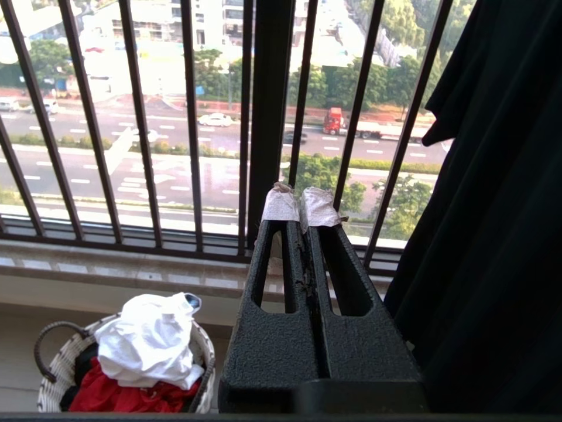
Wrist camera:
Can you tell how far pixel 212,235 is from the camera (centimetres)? Approximately 129.4 centimetres.
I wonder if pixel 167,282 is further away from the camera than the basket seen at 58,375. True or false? True.
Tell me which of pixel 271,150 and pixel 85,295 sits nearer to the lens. Pixel 271,150.
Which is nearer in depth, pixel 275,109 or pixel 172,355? Pixel 172,355.
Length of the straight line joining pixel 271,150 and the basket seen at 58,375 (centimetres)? Approximately 73.9 centimetres.
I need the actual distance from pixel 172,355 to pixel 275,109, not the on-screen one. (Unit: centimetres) Approximately 61.2 centimetres.
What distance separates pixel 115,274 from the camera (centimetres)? Approximately 125.9 centimetres.
